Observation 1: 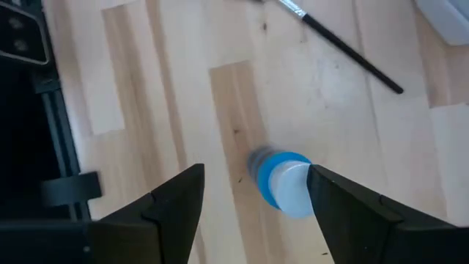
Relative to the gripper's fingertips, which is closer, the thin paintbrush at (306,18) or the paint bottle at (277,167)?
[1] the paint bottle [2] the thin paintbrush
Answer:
1
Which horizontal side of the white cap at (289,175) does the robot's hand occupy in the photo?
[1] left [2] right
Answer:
1
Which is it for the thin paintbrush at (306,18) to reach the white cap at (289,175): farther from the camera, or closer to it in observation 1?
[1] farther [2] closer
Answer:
2
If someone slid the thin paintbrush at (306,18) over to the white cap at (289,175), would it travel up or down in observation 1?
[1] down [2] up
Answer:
1
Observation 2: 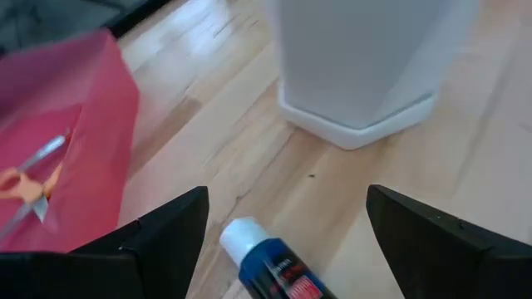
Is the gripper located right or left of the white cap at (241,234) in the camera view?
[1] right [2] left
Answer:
1
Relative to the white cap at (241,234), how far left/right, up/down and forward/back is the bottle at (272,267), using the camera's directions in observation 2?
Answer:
Right 2 cm, then down 1 cm, then back 2 cm.
